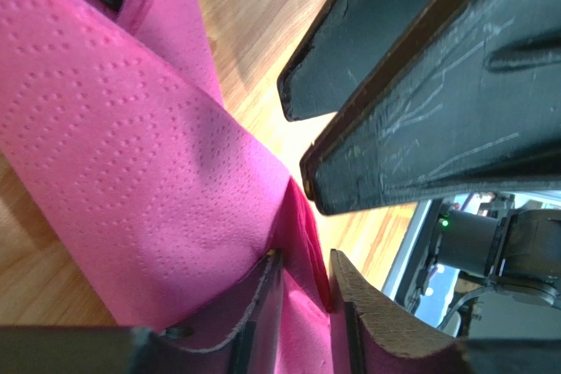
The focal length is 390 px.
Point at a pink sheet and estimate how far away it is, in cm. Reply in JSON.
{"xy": [166, 195], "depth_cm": 8.2}
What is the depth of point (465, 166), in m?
0.070
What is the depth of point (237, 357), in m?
0.065
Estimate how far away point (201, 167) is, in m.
0.086
